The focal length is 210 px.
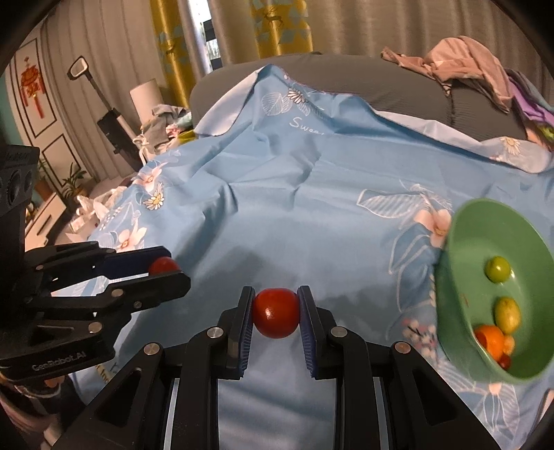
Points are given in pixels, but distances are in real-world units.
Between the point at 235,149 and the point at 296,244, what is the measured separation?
30.5 cm

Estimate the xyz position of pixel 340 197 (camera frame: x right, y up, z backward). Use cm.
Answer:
(8.4, 5.2, -26.7)

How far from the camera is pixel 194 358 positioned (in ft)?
0.204

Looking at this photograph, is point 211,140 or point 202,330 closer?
point 202,330

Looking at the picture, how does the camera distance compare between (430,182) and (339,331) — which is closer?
(339,331)

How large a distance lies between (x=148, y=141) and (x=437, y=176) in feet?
2.654

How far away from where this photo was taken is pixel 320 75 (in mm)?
402

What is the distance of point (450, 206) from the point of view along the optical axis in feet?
0.788

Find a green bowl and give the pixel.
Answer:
[464,263]

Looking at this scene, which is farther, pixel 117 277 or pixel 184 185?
pixel 184 185

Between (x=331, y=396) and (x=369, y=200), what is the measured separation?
0.742 ft

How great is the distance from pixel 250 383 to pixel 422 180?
0.388 metres

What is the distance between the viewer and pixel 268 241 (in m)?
0.269

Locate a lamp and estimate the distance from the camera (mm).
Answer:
(147, 100), 788 mm

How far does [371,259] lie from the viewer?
0.224 meters

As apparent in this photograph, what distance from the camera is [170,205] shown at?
335mm

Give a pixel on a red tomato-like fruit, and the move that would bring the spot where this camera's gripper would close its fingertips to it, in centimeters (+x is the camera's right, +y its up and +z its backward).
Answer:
(276, 312), offset (-0.1, -0.1, 2.8)

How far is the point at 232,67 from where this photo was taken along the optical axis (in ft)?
1.670

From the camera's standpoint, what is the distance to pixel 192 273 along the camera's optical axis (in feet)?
0.825

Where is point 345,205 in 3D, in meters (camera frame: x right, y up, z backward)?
(0.089, 0.042, -0.264)
